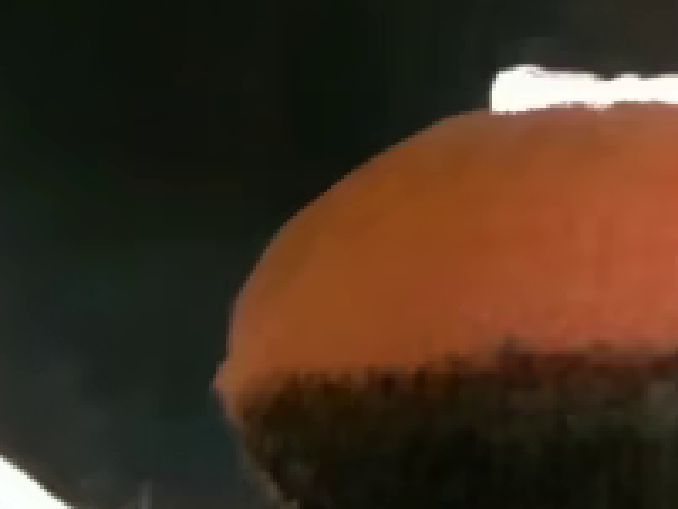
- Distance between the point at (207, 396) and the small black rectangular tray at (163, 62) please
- 0.08 m
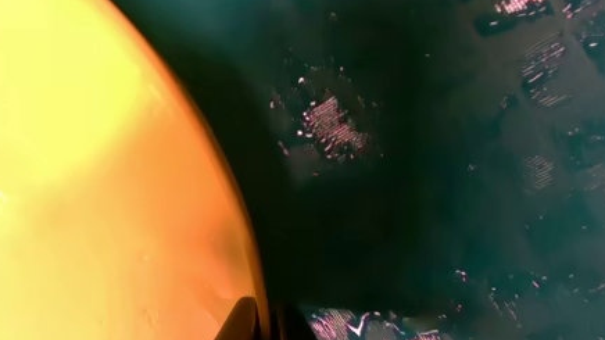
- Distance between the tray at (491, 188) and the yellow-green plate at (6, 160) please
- 0.11 m
